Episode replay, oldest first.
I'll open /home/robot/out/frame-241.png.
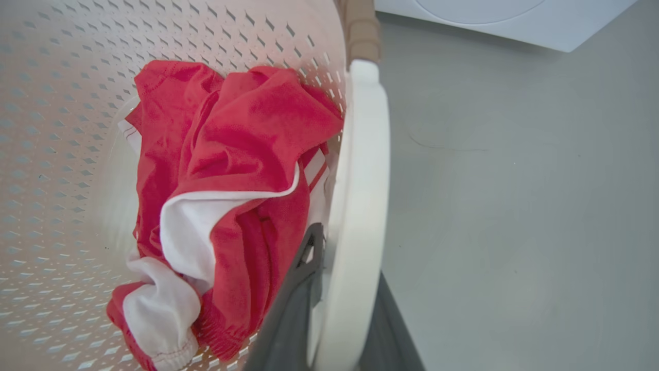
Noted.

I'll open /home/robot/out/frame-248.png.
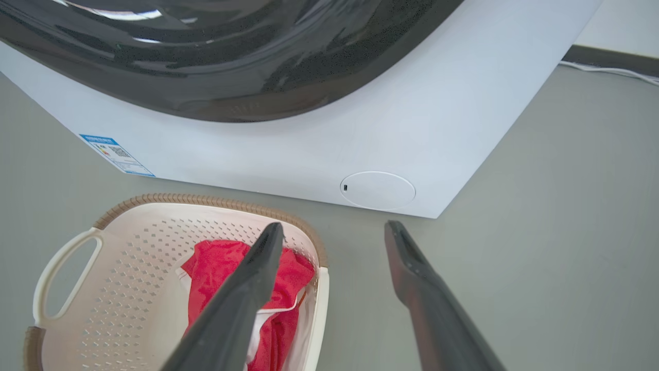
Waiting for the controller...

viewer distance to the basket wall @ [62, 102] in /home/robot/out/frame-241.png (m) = 0.19
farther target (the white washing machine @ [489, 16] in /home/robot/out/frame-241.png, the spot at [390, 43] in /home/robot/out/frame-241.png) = spot at [390, 43] in /home/robot/out/frame-241.png
